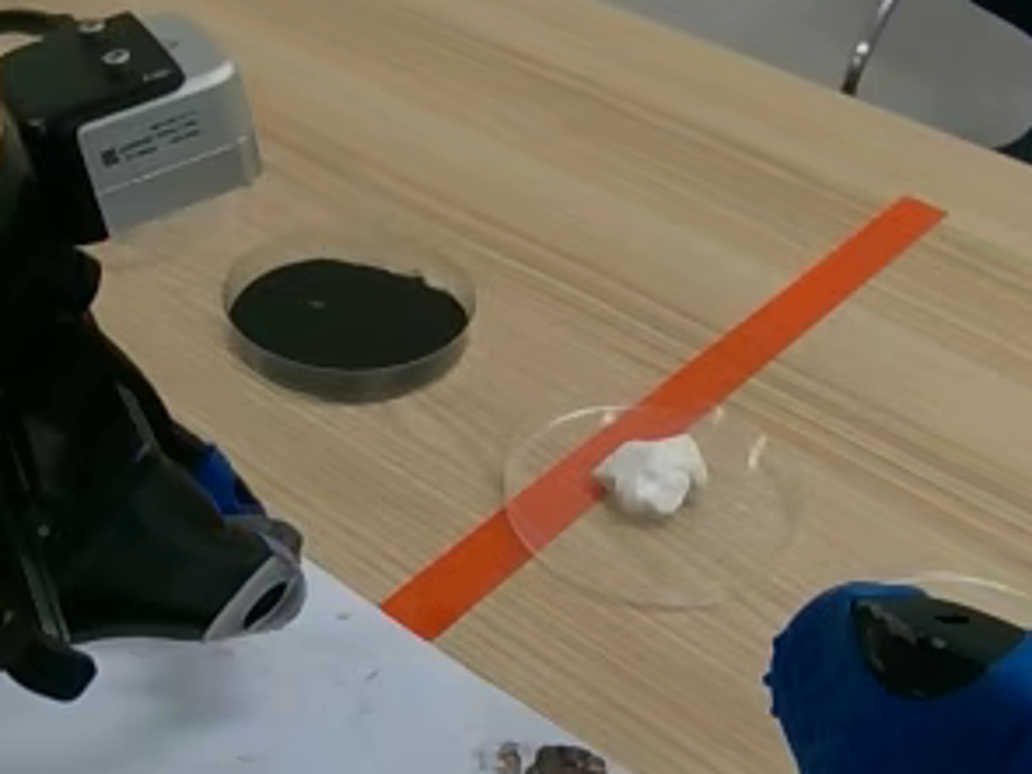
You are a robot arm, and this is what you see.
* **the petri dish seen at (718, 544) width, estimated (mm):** 94
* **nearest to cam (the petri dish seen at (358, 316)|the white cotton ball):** white cotton ball
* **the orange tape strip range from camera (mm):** 409
